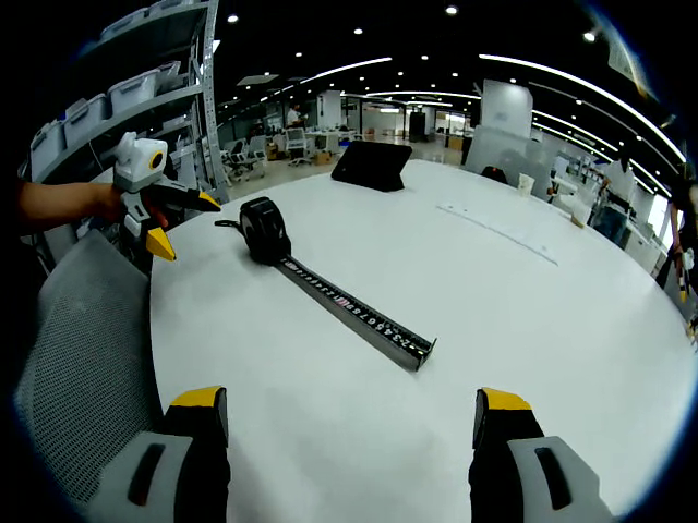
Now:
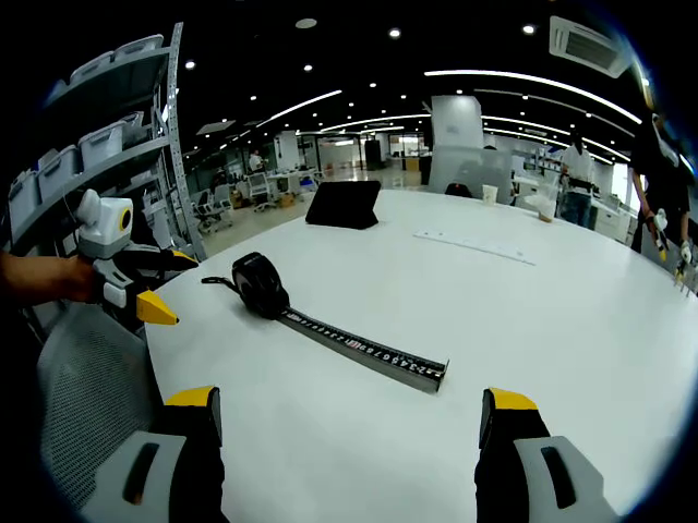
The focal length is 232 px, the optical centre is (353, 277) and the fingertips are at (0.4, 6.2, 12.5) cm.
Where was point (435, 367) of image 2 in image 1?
[420, 344]
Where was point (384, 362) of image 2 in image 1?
[368, 326]
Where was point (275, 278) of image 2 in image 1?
[279, 224]
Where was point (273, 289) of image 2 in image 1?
[275, 235]
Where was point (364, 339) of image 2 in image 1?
[354, 298]
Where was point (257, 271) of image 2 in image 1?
[262, 215]
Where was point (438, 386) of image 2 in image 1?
[419, 365]
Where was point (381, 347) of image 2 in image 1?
[369, 309]
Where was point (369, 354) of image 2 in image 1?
[354, 315]
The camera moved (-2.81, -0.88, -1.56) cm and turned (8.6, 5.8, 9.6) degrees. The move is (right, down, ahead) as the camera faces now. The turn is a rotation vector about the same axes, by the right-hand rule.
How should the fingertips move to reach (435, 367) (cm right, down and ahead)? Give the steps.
In image 1: (420, 344)
Lens distortion: too large to triangulate
Depth by eye ≈ 20.0 cm
Right of the camera ≈ 7.9 cm
Down from the camera ≈ 8.7 cm
Offset = (right, down, depth) − fingertips = (7.9, 8.7, 20.0) − (0.4, 6.2, 12.5) = (7.5, 2.5, 7.5) cm
Between the fingers? no
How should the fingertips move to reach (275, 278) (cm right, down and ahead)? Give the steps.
In image 1: (279, 224)
Lens distortion: small
Without the rotation = (279, 224) rotated by (-8.6, -5.8, -9.6) degrees = (249, 273)
Parallax in x = 249 − 275 = -26 px
Pixels from centre = 249 − 353 = -104 px
Depth = (focal length × move right − pixels from centre × move ahead) ÷ parallax = (232 × (-2.81) − (-104) × (-1.56)) ÷ (-26) = (-651.92 − 162.24) ÷ (-26) = -814.16 ÷ (-26) = 31.3 cm
Right of the camera ≈ -11.0 cm
Down from the camera ≈ 0.1 cm
Offset = (right, down, depth) − fingertips = (-11.0, 0.1, 31.3) − (0.4, 6.2, 12.5) = (-11.4, -6.1, 18.8) cm
Between the fingers? no
